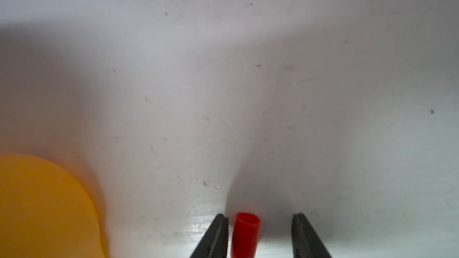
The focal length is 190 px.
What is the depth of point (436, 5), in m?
0.08
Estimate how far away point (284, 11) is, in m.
0.09
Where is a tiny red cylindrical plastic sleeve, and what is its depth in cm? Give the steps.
Location: (245, 238)
Edges: (232, 238), (257, 242)
Size in the image = sqrt((257 - 232)**2 + (242 - 238)**2) = 25 px
Real size ~ 1.3 cm
Depth = focal length * real size / size in the image = 190 * 1.3 / 25 = 9.9 cm
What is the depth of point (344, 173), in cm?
9.4
